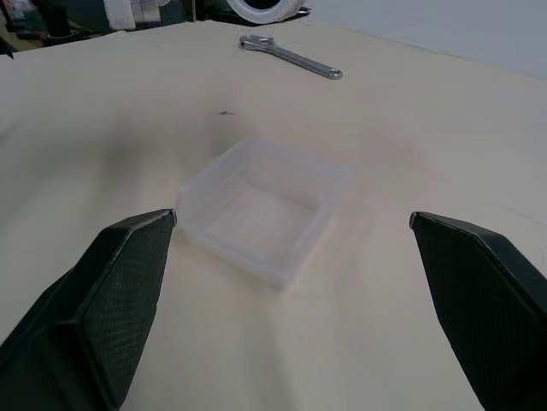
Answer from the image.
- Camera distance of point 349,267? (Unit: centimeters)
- 26.5 cm
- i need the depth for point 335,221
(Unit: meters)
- 0.303 m
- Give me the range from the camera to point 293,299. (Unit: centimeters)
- 24.5 cm
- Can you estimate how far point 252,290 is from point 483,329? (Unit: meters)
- 0.194 m
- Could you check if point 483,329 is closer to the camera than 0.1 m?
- yes
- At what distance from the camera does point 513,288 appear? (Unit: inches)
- 2.4 in
